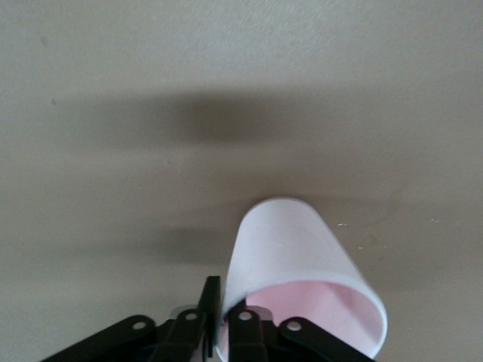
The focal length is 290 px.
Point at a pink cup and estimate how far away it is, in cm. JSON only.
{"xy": [290, 269], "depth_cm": 12.0}
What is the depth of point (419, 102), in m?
0.171
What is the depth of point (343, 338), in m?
0.150
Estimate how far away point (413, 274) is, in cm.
22.0
